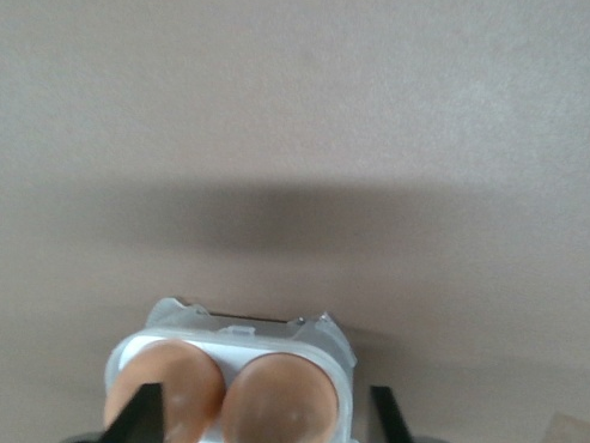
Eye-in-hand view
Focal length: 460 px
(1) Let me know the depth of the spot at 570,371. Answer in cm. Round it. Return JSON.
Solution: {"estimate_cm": 19}
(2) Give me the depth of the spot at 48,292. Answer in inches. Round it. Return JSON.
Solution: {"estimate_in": 9}
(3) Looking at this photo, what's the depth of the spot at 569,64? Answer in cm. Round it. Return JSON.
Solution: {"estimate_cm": 18}
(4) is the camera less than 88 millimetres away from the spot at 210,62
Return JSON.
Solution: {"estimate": false}
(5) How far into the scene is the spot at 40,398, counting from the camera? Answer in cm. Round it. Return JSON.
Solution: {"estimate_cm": 24}
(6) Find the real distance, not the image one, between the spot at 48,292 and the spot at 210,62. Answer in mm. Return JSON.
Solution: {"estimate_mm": 138}
